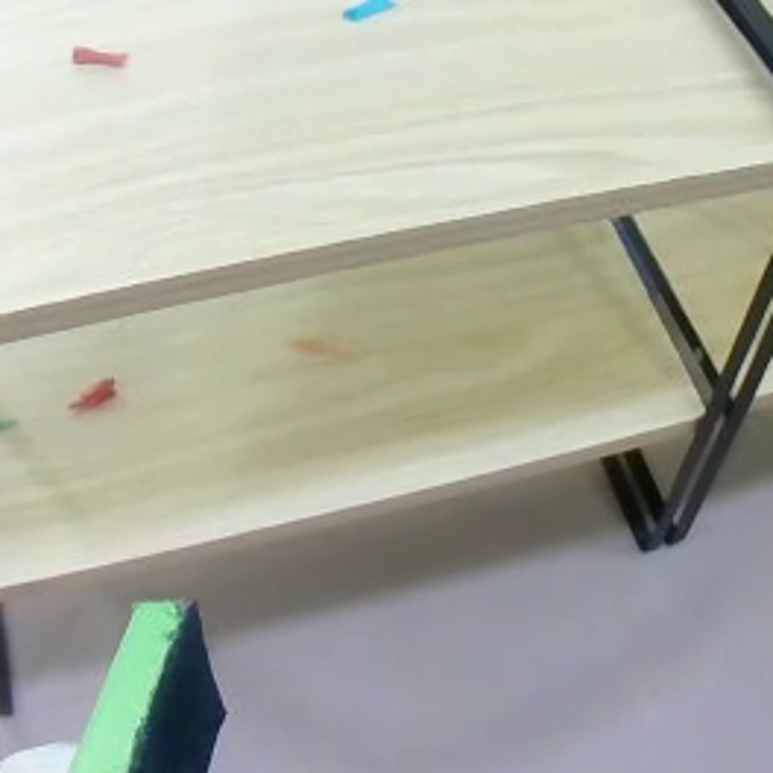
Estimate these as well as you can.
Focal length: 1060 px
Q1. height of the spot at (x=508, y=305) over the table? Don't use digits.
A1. sixteen centimetres

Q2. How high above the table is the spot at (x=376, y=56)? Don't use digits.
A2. thirty-four centimetres

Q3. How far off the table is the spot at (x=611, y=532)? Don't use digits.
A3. zero centimetres

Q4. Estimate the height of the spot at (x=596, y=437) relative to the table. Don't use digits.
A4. sixteen centimetres

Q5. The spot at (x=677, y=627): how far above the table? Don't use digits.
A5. zero centimetres

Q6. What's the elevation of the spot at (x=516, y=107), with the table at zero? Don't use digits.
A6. thirty-four centimetres

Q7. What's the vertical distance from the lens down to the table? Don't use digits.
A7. fifty-nine centimetres

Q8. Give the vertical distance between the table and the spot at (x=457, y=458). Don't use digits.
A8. sixteen centimetres

